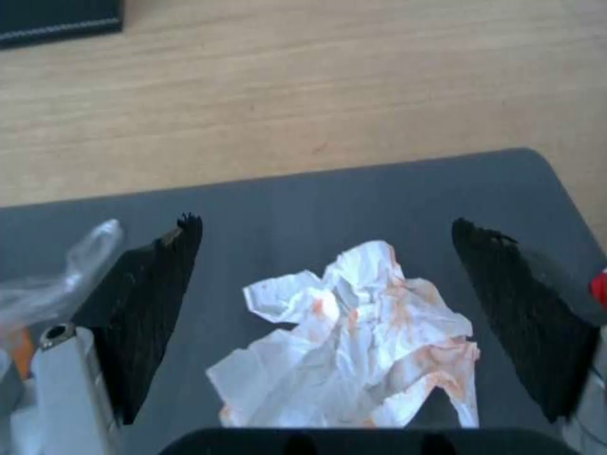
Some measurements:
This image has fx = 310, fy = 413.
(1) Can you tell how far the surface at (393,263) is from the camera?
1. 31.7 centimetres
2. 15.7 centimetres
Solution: 2
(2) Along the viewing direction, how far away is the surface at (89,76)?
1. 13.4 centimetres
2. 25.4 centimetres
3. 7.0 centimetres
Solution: 2
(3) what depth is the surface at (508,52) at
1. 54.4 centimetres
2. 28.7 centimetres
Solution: 2
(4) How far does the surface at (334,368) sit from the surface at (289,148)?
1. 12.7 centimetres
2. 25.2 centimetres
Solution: 1
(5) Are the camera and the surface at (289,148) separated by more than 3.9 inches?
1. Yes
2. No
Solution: 1
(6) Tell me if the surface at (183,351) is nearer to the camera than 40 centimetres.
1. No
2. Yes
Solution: 2
